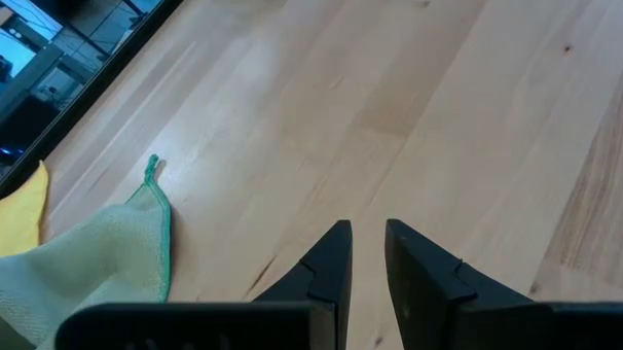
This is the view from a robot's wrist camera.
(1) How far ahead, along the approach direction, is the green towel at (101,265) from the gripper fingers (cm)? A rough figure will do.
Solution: 13
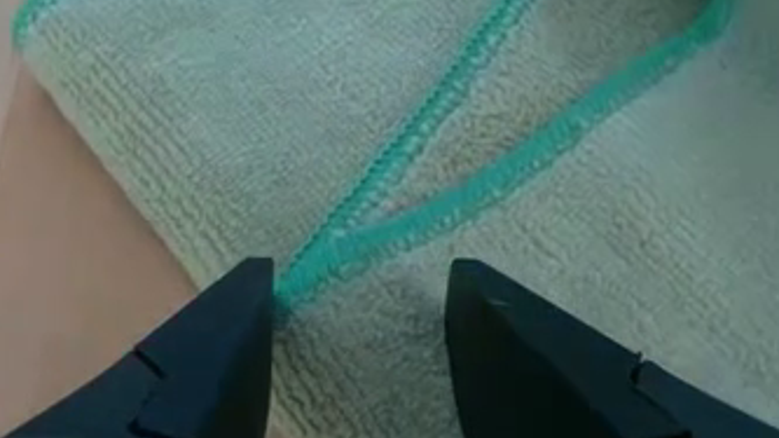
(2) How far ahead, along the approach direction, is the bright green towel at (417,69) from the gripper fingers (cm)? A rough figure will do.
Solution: 5
